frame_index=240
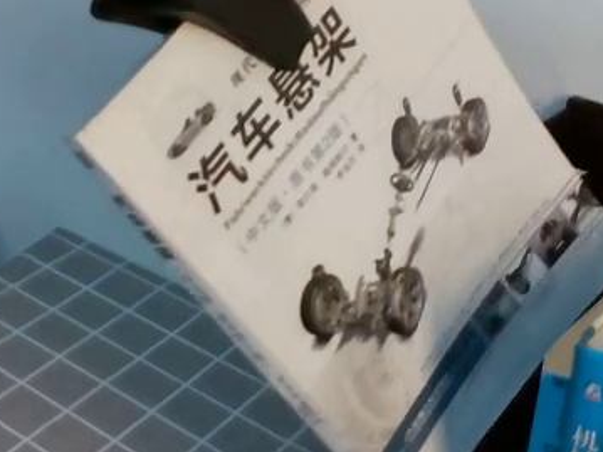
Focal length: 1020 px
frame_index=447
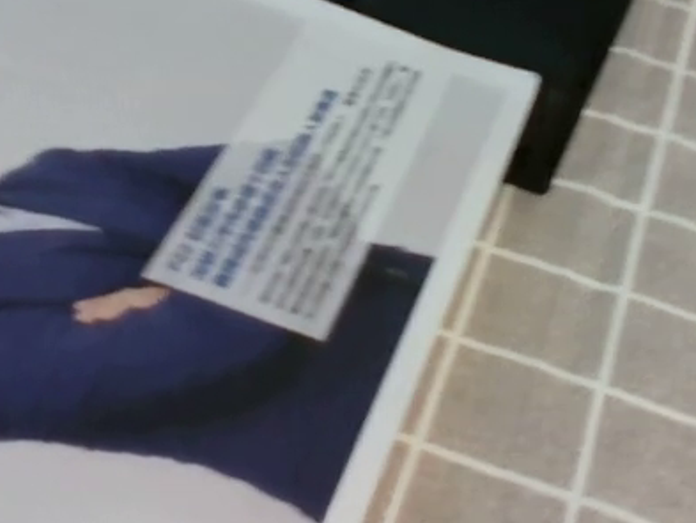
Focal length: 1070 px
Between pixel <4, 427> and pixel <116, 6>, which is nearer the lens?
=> pixel <4, 427>
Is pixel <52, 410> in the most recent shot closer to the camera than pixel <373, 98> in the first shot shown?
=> yes
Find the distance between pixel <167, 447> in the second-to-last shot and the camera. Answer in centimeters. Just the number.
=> 66.2
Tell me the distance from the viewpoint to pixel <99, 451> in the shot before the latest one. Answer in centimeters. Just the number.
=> 65.5
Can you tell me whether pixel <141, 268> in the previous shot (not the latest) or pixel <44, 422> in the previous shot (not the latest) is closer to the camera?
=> pixel <44, 422> in the previous shot (not the latest)
